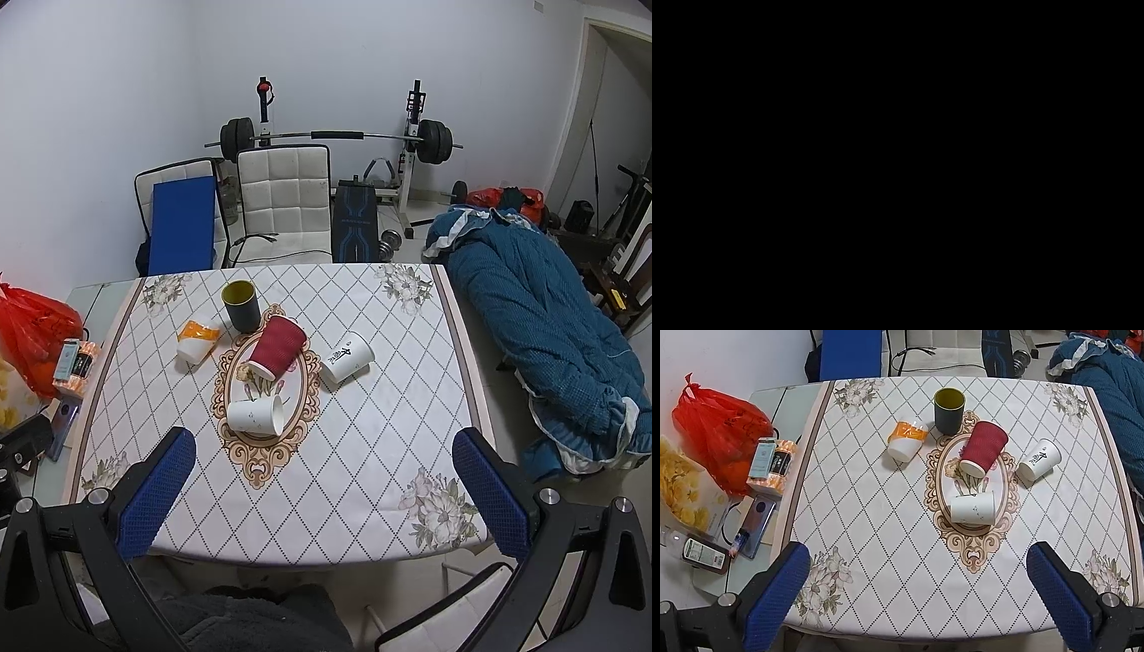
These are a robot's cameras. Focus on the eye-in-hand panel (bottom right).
the plain white cup seen at [972, 508] broader than 5 inches Nope
How long would a straight line from the red plastic bag seen at [716, 432] to the patterned table seen at [872, 583] be? Around 19.9 inches
What is the direct line distance between the red ribbed cup seen at [983, 448] and the orange-and-white cup seen at [907, 439]? Around 6.5 inches
